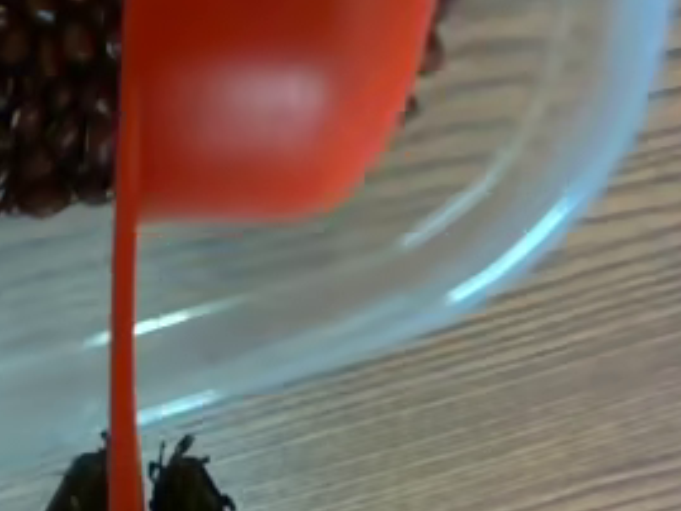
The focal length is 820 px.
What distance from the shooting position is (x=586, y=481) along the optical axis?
288 mm

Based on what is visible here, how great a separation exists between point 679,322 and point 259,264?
0.427 feet

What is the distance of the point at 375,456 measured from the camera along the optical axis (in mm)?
247

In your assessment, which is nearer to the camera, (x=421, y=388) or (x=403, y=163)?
(x=403, y=163)

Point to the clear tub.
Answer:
(568,127)

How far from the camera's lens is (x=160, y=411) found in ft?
0.69

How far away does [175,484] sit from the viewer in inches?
3.26

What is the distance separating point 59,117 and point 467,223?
115 mm

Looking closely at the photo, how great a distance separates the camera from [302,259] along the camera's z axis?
19.9 centimetres

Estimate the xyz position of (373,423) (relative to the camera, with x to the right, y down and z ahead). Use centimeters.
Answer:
(0.8, 4.6, 23.9)

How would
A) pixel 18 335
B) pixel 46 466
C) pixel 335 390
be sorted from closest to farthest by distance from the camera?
1. pixel 18 335
2. pixel 46 466
3. pixel 335 390

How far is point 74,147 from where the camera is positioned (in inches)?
4.94

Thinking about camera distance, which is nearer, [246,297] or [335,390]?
[246,297]

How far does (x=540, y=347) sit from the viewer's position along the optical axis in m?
0.24

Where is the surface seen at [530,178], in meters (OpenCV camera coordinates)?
(0.044, -0.019, 0.210)

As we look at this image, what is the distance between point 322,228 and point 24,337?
74 millimetres

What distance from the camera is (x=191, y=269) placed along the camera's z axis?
189 millimetres

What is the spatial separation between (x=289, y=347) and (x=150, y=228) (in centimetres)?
5.3
